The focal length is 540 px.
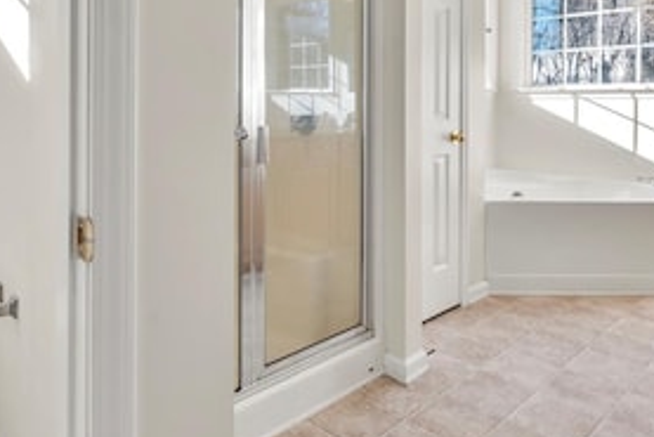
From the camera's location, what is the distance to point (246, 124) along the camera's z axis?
1865mm

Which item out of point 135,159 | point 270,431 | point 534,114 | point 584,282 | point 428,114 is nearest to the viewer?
point 135,159

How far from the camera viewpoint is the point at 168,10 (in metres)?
0.83

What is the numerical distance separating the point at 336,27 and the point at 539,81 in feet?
9.20

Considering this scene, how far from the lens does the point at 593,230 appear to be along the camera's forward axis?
3114mm

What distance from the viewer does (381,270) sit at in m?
2.35

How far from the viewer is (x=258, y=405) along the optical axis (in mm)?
2003

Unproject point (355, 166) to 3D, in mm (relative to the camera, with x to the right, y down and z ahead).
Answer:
(127, -245, 2294)

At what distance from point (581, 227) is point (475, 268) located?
26.3 inches

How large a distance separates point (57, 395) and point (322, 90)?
4.74 ft

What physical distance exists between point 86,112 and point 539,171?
13.3ft

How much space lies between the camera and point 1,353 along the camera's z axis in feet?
5.29

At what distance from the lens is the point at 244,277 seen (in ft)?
6.48

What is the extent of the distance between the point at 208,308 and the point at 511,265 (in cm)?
254

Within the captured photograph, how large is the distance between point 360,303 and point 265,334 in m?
0.49

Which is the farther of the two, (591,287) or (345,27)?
(591,287)

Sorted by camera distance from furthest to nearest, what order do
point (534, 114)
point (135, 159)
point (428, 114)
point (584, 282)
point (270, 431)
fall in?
point (534, 114) → point (584, 282) → point (428, 114) → point (270, 431) → point (135, 159)

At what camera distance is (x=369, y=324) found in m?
2.40

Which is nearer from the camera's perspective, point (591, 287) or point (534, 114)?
point (591, 287)

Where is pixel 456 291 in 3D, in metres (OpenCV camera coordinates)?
(0.71, 0.35, 3.02)

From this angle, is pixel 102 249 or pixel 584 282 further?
pixel 584 282

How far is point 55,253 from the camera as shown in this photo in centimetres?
100

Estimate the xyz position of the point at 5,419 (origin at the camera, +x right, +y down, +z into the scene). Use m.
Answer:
(-0.85, 0.50, 1.62)
